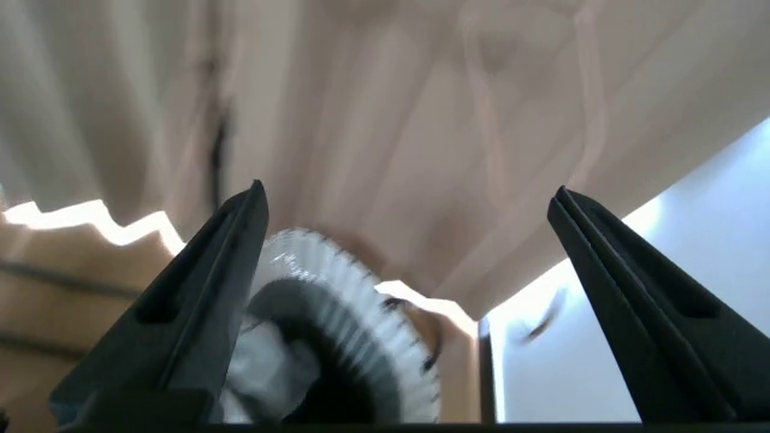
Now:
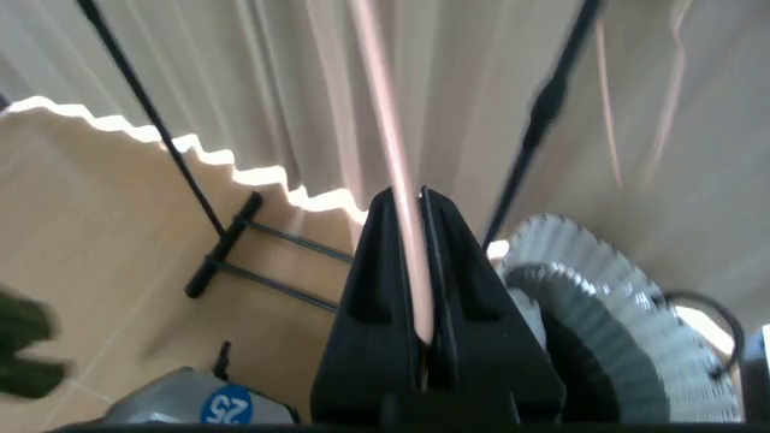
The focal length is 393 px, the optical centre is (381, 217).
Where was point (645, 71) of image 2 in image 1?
[372, 88]
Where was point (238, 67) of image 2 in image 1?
out of view
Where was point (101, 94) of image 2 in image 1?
out of view
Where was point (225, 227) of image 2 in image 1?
out of view
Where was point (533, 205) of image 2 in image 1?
[301, 211]
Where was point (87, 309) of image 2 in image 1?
out of view
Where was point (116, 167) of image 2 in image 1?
out of view
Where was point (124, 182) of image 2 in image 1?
out of view
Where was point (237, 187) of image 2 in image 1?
out of view
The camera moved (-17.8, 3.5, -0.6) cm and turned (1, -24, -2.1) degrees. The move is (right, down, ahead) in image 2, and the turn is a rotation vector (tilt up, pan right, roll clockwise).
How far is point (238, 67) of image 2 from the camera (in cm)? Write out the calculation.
Same point in image 1: out of view, so can't triangulate
Depth by eye ≈ 91.6 cm
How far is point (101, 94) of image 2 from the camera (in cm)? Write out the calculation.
Same point in image 1: out of view, so can't triangulate
Depth by eye ≈ 119.5 cm
